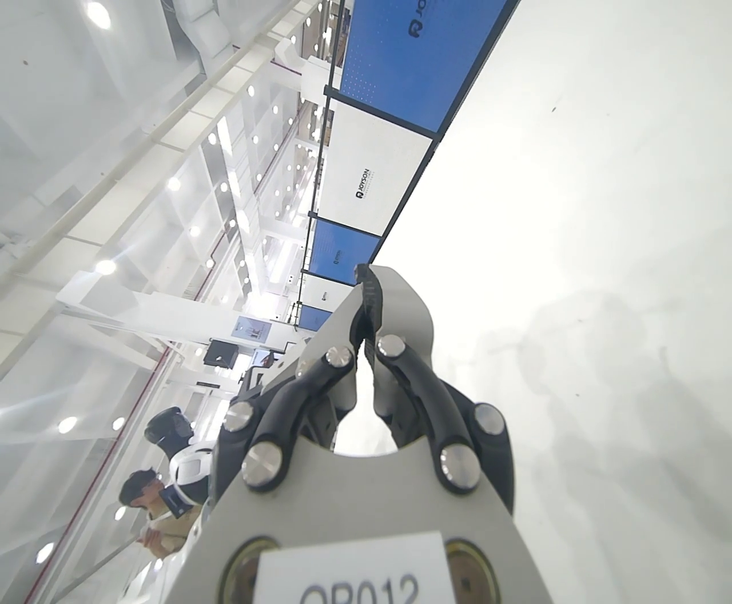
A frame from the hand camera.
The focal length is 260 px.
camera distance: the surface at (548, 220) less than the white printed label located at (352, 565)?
No
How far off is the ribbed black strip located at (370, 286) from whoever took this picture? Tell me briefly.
Its depth is about 0.11 metres.
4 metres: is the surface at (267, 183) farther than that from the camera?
Yes
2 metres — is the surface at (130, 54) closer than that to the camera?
No
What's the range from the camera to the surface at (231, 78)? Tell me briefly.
That's 4.40 metres.
